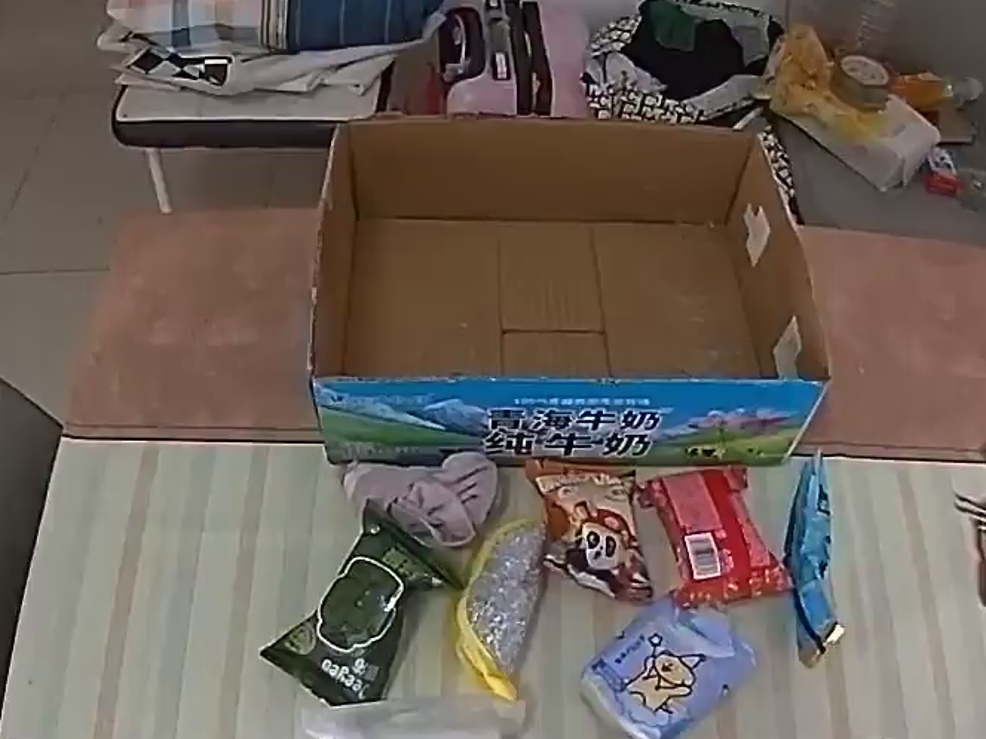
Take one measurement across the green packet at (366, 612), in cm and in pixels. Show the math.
Actual span ≈ 11.9 cm
Edge pixels: (310, 690), (416, 544)
Apparent span = √((416 - 310)² + (690 - 544)²) = 180 px
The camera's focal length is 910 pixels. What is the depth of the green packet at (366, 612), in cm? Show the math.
Distance from the camera = focal length × actual span / apparent span = 910 × 11.9 / 180 = 60.2 cm
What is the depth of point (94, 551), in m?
0.620
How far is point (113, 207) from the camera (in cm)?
174.3
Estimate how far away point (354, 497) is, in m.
0.625
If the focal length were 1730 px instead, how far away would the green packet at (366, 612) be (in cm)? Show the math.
Distance from the camera = focal length × actual span / apparent span = 1730 × 11.9 / 180 = 114.4 cm
